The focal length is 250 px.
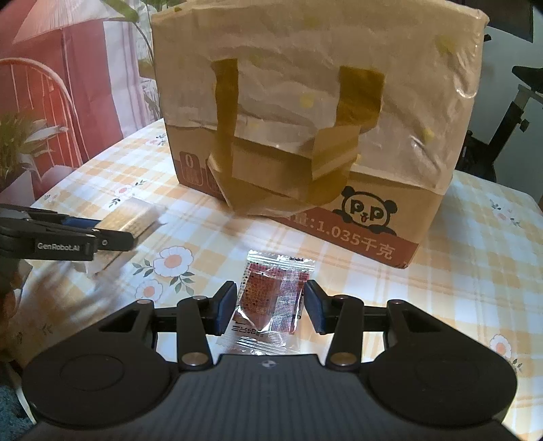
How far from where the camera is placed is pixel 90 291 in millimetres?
193

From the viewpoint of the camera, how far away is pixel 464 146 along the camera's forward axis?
2.512ft

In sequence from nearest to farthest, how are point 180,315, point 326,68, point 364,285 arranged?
1. point 180,315
2. point 326,68
3. point 364,285

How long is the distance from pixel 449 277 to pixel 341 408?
0.712 ft

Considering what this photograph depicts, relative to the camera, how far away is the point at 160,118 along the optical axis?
2.046ft

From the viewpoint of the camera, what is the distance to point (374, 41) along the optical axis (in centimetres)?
10.9

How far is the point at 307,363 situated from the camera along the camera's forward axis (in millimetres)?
55

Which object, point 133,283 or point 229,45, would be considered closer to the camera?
point 229,45

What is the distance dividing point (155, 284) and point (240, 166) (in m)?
0.128

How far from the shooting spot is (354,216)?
198mm

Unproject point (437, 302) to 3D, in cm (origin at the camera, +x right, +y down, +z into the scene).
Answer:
(14.4, 6.7, 17.3)

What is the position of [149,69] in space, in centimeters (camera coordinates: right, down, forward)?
(-30.9, -40.5, 51.7)

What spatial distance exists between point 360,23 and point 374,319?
0.155 m

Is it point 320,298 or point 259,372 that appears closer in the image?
point 259,372

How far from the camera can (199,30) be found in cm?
16.2

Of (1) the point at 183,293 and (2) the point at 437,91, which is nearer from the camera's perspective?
(2) the point at 437,91

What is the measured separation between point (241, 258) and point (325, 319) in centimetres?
13.8

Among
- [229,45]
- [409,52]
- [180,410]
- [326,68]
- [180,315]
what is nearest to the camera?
[180,410]

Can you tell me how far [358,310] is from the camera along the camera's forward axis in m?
0.083

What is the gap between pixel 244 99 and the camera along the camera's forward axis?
0.185 meters

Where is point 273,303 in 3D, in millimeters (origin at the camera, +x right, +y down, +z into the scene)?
(3, 45, 138)

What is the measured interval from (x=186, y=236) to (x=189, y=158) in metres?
0.094

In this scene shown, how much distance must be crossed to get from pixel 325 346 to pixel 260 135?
16.5 cm
